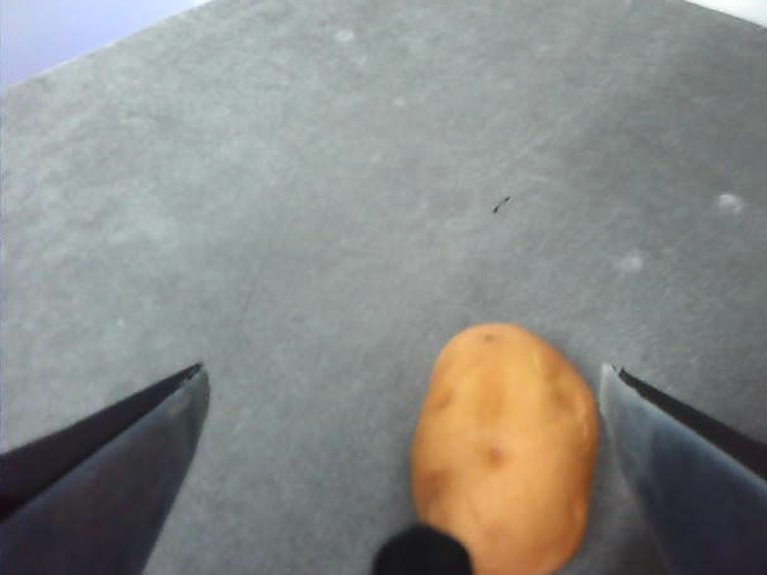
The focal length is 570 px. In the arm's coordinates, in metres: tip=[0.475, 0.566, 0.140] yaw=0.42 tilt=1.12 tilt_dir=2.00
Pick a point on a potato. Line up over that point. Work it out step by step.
Potato: at (506, 448)
Spot straight below the gripper: (418, 504)
Error right in the image ~ 0.029 m
Error up in the image ~ 0.010 m
Image right, in the arm's axes = (cos(yaw), sin(yaw)) = (cos(0.42), sin(0.42)) = (0.913, 0.408)
Image up, in the arm's axes = (-sin(yaw), cos(yaw)) = (-0.408, 0.913)
Move = error right * image right + error up * image up = 0.029 * (0.913, 0.408) + 0.010 * (-0.408, 0.913) = (0.022, 0.021) m
Target = tip + move = (0.475, 0.566) + (0.022, 0.021) = (0.497, 0.587) m
Length of the move = sqrt(0.022**2 + 0.021**2) = 0.030 m
Already lined up (within 0.02 m)? 0.030 >= 0.02, so no
